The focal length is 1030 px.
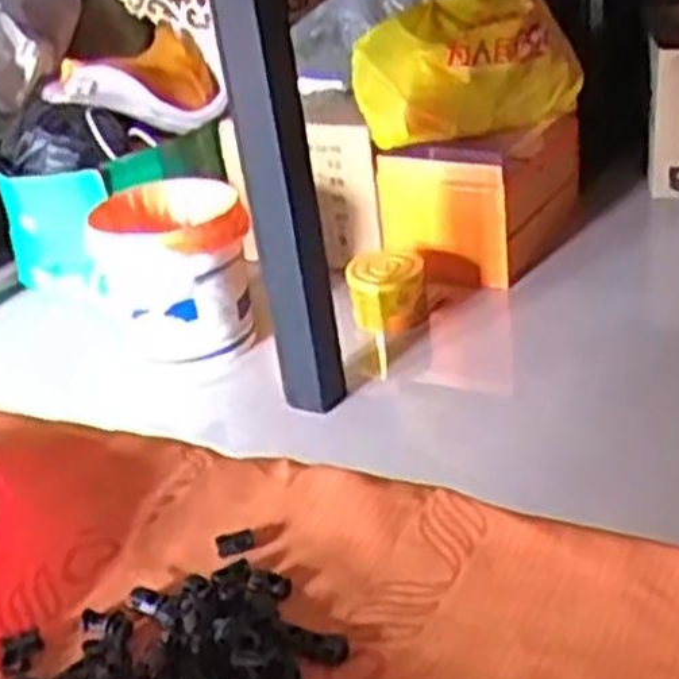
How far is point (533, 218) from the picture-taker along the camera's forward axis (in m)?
2.018

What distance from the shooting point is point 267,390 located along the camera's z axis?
1931 mm

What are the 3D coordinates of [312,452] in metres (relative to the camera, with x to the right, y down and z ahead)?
(-0.054, 0.226, 2.047)

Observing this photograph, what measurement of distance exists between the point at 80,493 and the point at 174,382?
1.439 metres

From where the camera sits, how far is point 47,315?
2.123m

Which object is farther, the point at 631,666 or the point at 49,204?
the point at 49,204

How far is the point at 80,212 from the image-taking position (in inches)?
76.07

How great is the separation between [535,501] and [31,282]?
1.126m

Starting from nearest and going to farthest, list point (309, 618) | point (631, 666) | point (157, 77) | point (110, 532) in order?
point (631, 666), point (309, 618), point (110, 532), point (157, 77)

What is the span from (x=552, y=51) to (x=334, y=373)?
2.392 ft

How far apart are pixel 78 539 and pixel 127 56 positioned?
1766 millimetres

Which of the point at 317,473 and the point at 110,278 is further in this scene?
the point at 110,278

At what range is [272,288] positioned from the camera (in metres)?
1.561

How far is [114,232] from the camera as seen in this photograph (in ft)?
5.860

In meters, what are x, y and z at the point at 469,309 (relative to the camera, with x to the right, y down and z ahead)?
(0.241, -0.055, 1.911)

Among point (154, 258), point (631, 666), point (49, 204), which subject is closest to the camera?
point (631, 666)

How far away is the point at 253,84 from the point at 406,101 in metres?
0.481

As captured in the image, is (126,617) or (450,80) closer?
(126,617)

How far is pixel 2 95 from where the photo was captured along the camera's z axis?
2.019 metres

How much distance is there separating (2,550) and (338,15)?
1565 mm

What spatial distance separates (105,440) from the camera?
2.170 feet

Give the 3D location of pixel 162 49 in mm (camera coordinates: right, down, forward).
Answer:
(-341, -561, 2078)

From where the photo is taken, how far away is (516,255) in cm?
205.7
